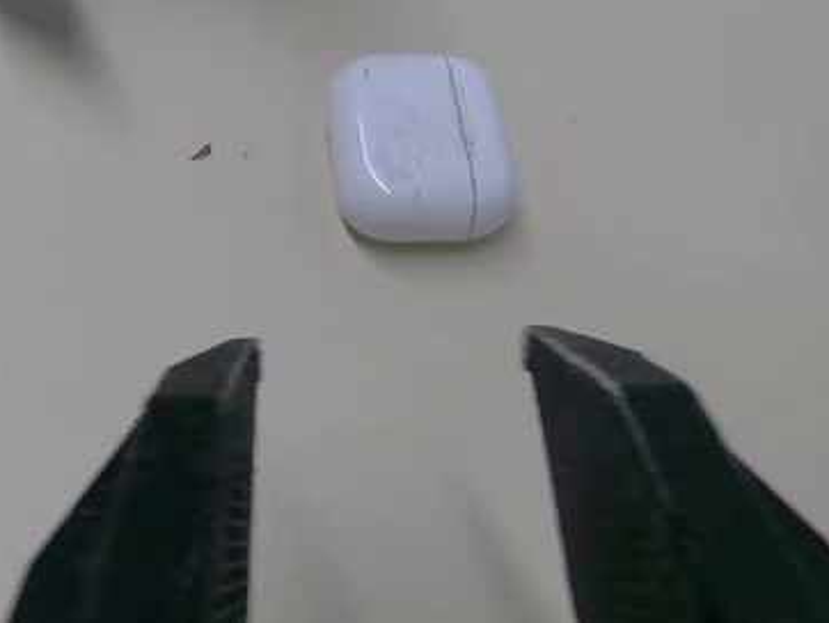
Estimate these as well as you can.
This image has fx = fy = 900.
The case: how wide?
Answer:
Best guess: 4.2 cm.
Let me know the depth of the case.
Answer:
I'd estimate 20.9 cm.
